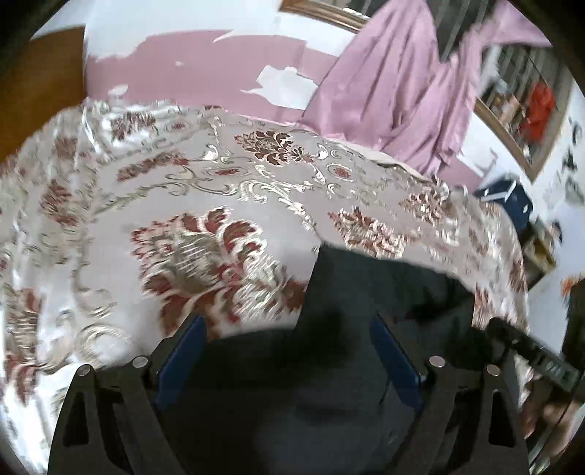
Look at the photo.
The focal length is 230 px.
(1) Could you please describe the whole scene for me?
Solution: A shiny, pale cover with a dark red floral pattern fills most of the view, with black fabric lying on it. Behind it are a pink and white wall, a pink curtain and some green plants by a window. Dark gripper parts are visible in the foreground.
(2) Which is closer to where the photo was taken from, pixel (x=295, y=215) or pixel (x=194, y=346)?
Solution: pixel (x=194, y=346)
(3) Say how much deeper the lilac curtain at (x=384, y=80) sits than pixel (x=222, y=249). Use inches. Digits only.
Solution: 12.8
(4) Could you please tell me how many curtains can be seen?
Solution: One curtain
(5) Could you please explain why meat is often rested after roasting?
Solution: Resting lets the juices settle back through the meat, so less is lost when it is carved.
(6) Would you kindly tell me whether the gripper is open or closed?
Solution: It is open.
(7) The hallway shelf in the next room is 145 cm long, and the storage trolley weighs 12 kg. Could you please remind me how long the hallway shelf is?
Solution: The hallway shelf is 145 cm long.
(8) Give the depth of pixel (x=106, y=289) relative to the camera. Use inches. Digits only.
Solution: 6.0
